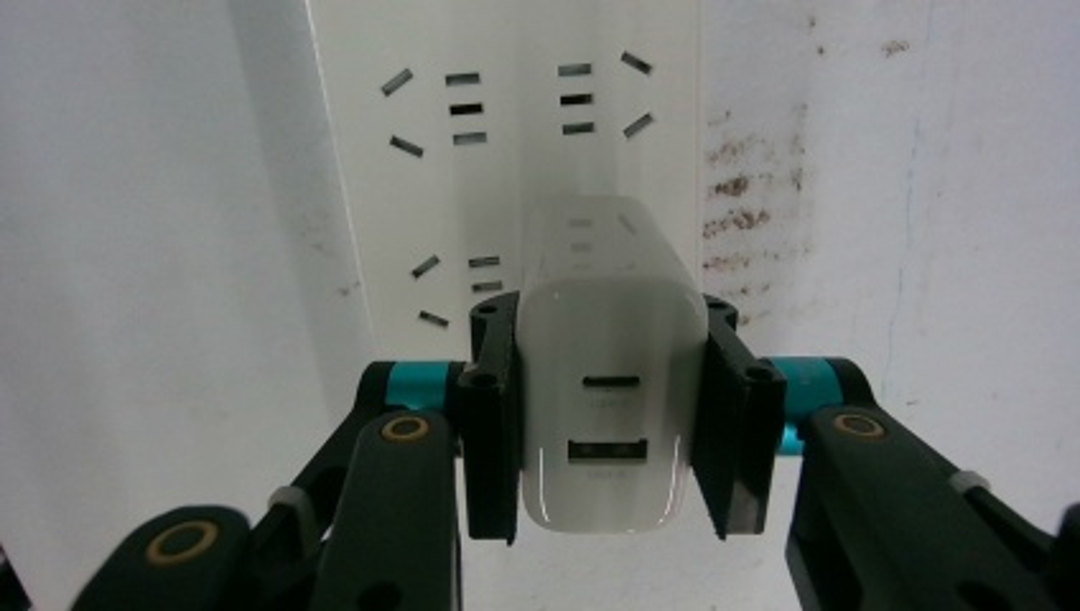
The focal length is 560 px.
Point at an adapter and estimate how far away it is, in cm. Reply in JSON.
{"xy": [612, 316], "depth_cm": 8.2}
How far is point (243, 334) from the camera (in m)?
0.164
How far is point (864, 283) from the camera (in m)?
0.185
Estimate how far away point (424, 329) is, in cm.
14.0
